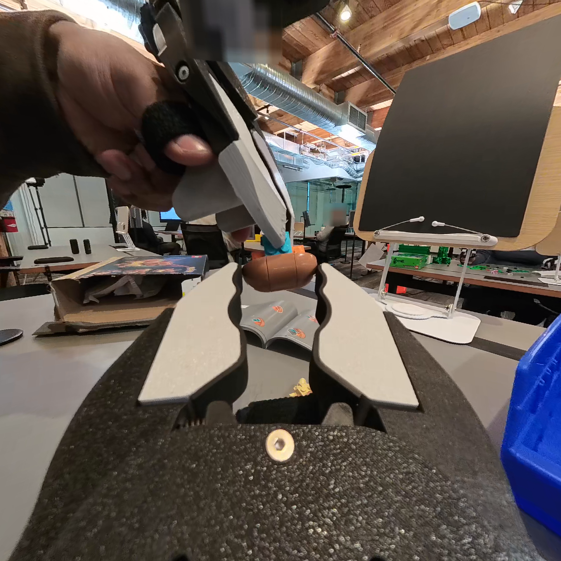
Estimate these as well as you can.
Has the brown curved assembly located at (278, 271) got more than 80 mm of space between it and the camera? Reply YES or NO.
YES

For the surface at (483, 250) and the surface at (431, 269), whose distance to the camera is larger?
I'd go with the surface at (483, 250).

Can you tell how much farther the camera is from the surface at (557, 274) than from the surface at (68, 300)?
I'd say 791 mm.

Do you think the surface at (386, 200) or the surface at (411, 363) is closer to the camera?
Pretty sure it's the surface at (411, 363).

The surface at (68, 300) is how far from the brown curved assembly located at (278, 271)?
Around 536 mm.

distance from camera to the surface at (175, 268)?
That's 537 mm.

